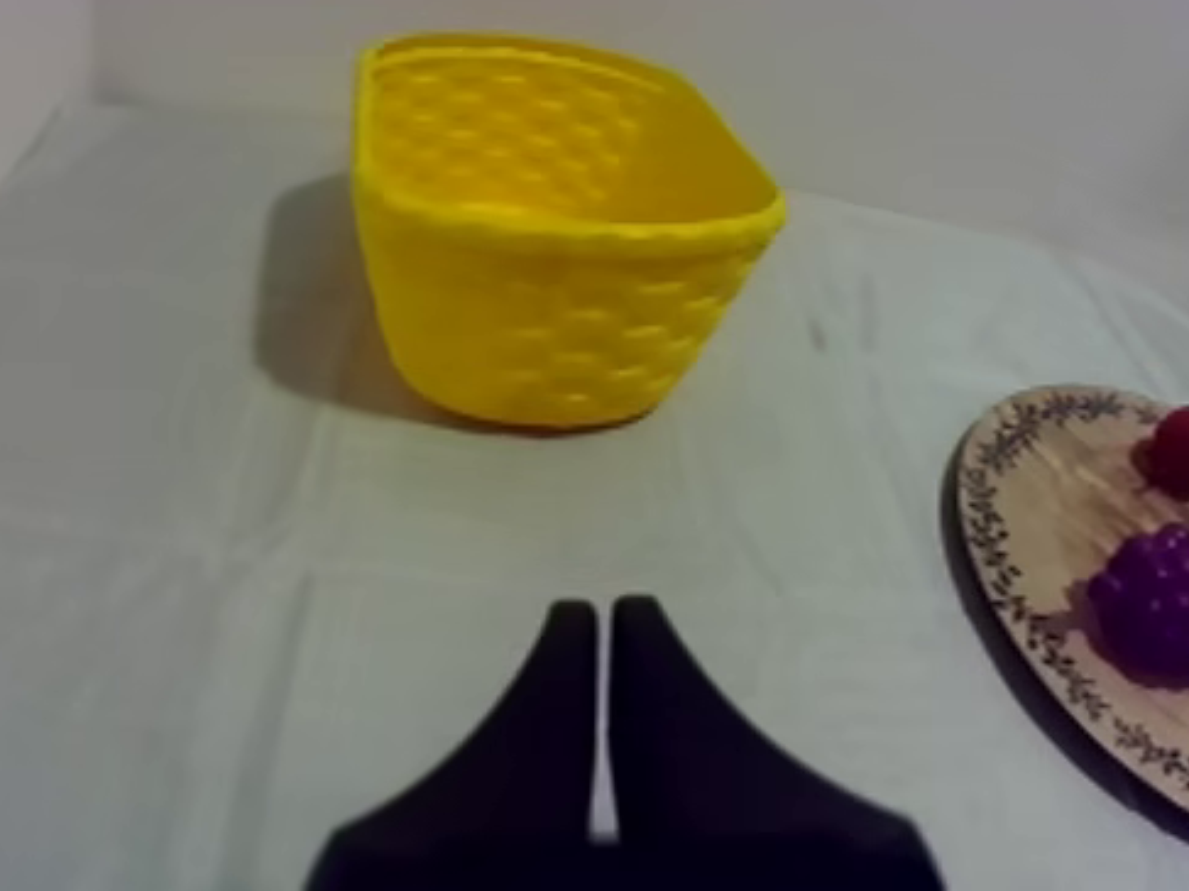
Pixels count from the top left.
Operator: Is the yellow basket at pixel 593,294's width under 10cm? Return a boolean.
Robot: False
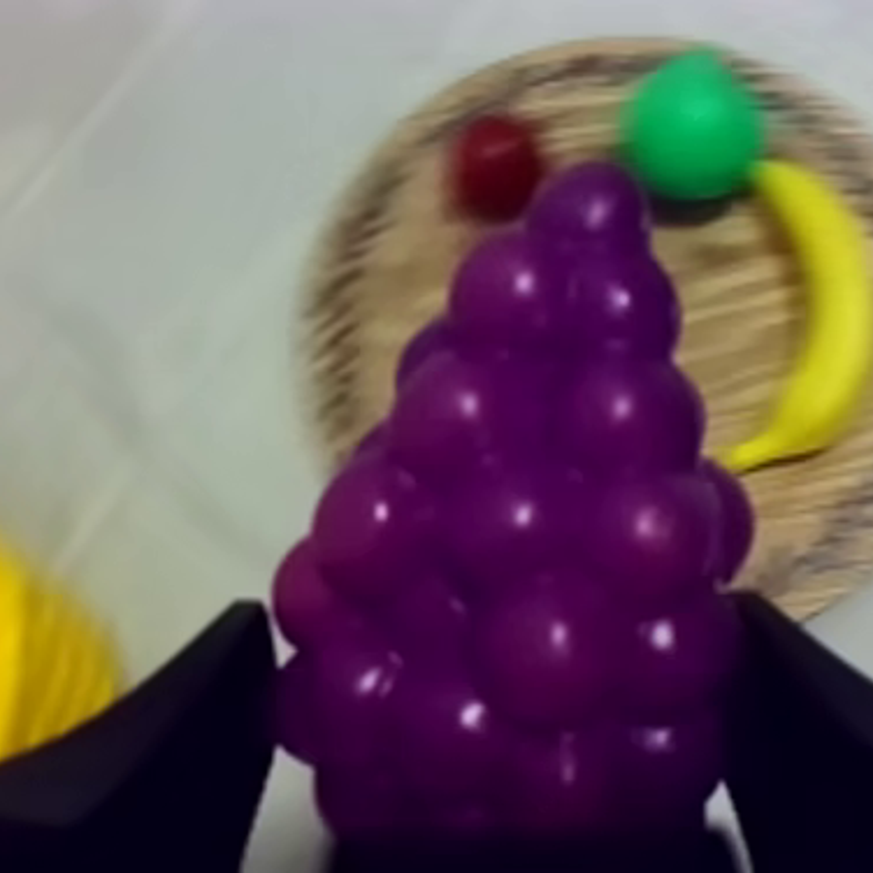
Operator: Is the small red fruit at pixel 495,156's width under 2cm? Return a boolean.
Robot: False
